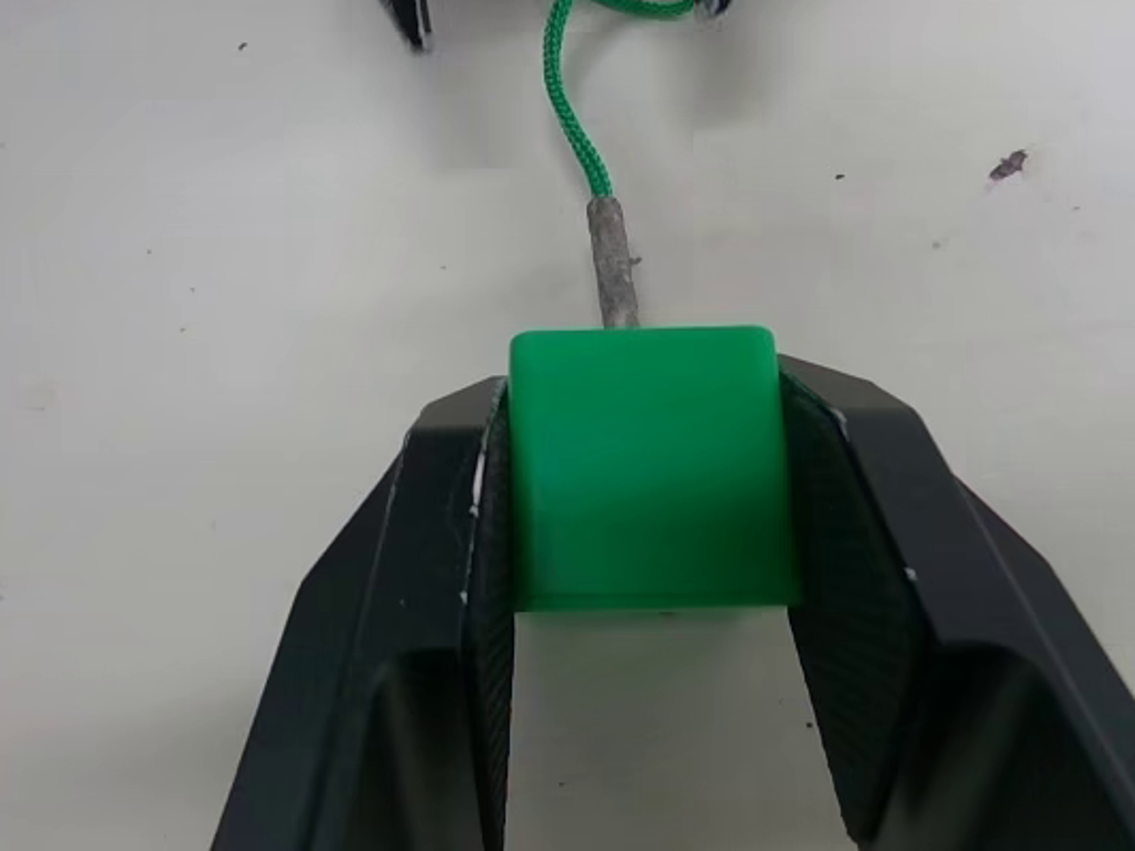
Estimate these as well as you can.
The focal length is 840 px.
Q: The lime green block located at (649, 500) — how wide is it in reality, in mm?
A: Somewhere near 26 mm.
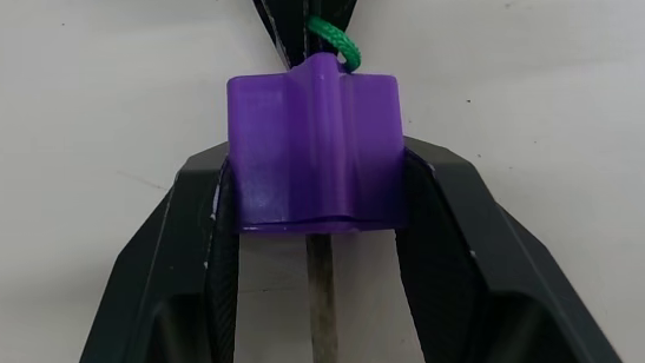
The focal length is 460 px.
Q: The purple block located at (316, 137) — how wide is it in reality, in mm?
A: Somewhere near 31 mm.
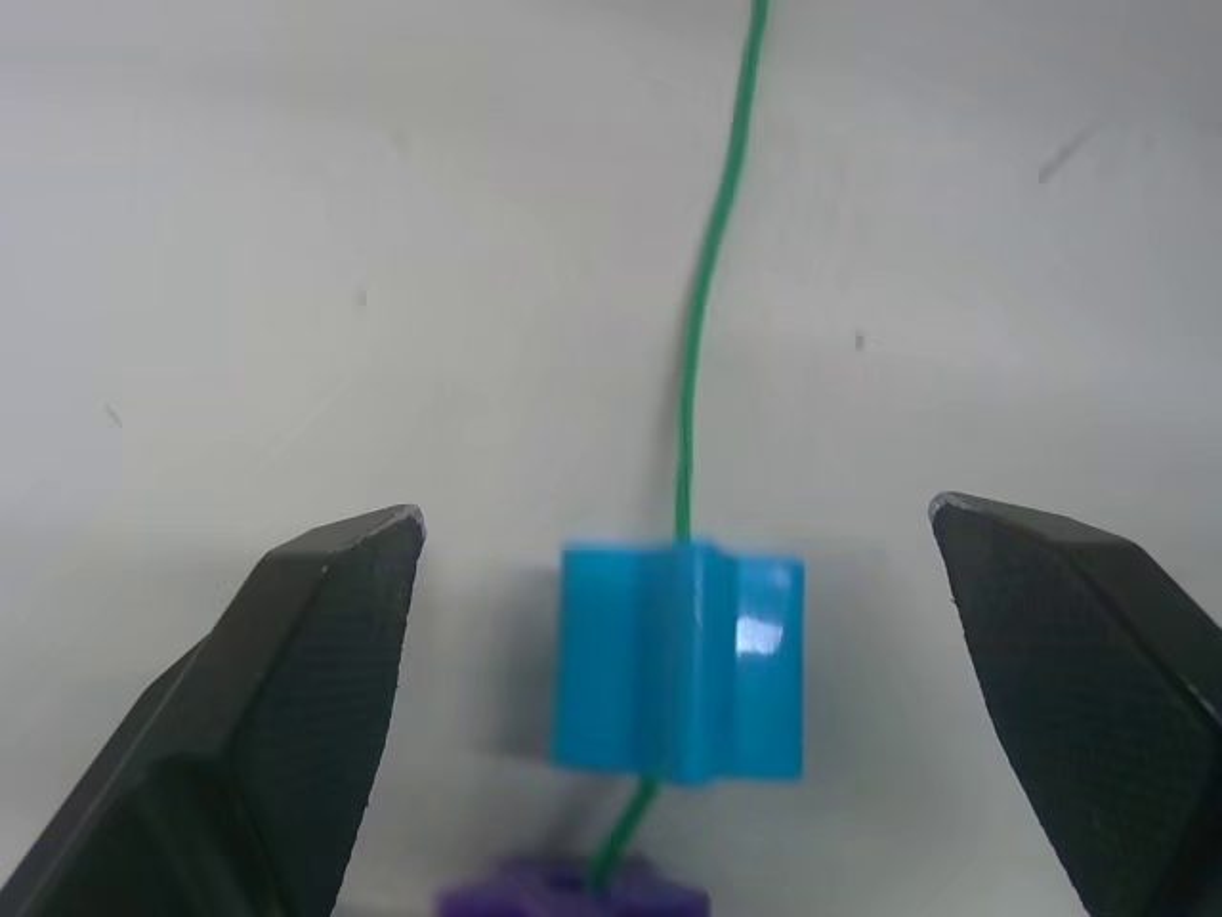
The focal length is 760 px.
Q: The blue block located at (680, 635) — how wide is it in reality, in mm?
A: Somewhere near 31 mm.
